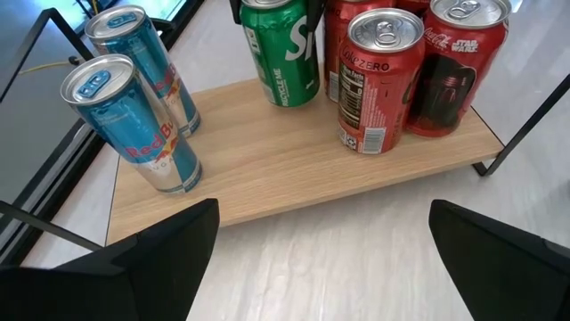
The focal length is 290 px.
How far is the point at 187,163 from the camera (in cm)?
27.5

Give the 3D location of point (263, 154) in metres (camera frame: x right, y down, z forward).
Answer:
(-0.026, -0.009, 0.308)

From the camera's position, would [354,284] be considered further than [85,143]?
No

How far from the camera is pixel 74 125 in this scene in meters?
0.427

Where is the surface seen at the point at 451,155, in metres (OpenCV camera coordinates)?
(0.160, -0.008, 0.279)

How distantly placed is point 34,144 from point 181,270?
1.610ft

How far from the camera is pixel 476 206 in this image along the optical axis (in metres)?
0.295

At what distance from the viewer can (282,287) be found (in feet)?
0.902

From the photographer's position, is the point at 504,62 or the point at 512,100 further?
the point at 504,62

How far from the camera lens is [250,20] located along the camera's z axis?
0.778 feet

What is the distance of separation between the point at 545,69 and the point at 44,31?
615 millimetres

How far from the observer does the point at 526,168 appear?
0.311m

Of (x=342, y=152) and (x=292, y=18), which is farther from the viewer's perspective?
(x=342, y=152)

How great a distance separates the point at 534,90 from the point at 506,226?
16.10 inches

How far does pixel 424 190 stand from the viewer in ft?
1.026

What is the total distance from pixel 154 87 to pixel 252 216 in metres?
0.153

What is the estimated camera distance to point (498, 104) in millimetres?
368
